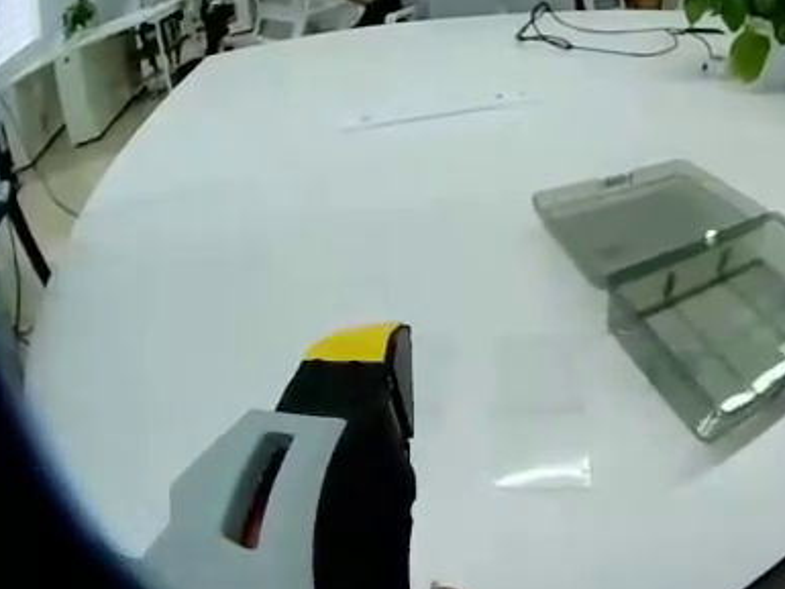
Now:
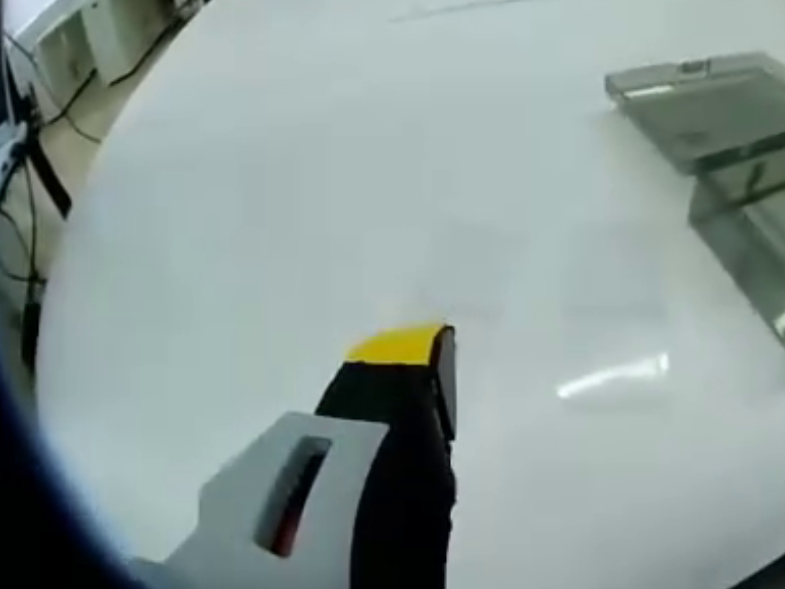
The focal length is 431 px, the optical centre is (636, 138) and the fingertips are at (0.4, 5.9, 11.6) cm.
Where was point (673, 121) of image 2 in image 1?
[593, 236]
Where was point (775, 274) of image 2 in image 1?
[684, 375]
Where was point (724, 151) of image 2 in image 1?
[639, 263]
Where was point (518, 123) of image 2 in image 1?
[454, 240]
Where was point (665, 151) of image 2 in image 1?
[583, 267]
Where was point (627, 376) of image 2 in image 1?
[552, 472]
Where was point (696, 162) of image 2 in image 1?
[610, 276]
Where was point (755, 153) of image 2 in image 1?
[668, 263]
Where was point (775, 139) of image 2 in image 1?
[688, 248]
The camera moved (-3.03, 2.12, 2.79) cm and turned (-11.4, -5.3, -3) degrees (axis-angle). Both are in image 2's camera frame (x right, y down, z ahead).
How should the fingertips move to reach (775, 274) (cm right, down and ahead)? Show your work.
Match in image 1: (684, 375)
Lens distortion: too large to triangulate
Estimated depth ≈ 18.6 cm
Right of the camera ≈ 6.5 cm
Down from the camera ≈ 6.3 cm
From the fingertips = (right, down, depth) − fingertips = (6.5, 6.3, 18.6) − (0.4, 5.9, 11.6) = (6.1, 0.4, 7.0) cm
Between the fingers? no
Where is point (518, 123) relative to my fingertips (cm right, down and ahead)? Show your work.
Match in image 1: (454, 240)
Lens distortion: too large to triangulate
Estimated depth ≈ 31.5 cm
Right of the camera ≈ -8.9 cm
Down from the camera ≈ -1.1 cm
From the fingertips = (right, down, depth) − fingertips = (-8.9, -1.1, 31.5) − (0.4, 5.9, 11.6) = (-9.3, -7.0, 19.9) cm
Between the fingers? no
